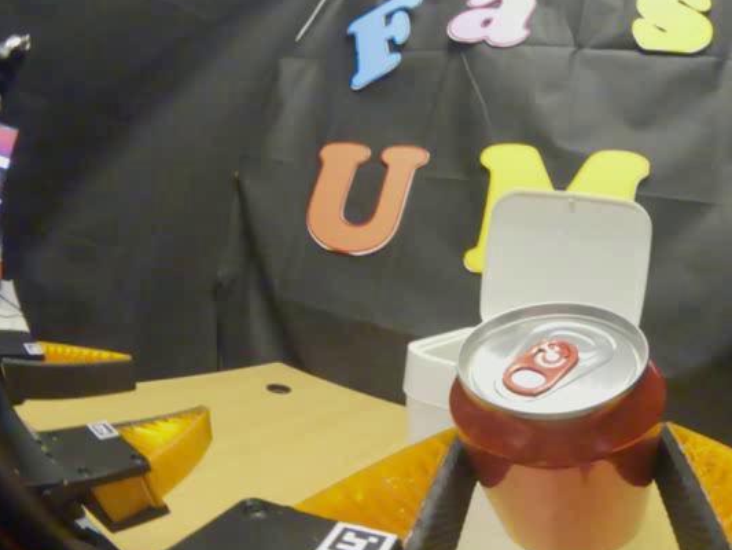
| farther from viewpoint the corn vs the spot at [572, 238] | Not found |
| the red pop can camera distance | 9.7 centimetres |
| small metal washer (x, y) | Not found |
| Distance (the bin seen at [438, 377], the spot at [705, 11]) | 102.8 centimetres |
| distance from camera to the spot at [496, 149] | 86.6 centimetres |
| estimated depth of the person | Not in view |
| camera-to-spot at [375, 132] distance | 105.5 centimetres |
